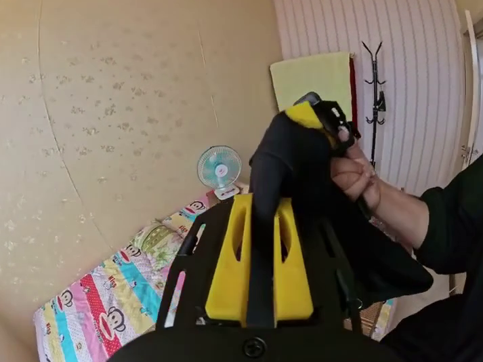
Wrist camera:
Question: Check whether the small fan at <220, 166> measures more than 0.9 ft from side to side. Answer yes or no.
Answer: Yes.

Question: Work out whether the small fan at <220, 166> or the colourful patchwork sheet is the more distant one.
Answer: The small fan.

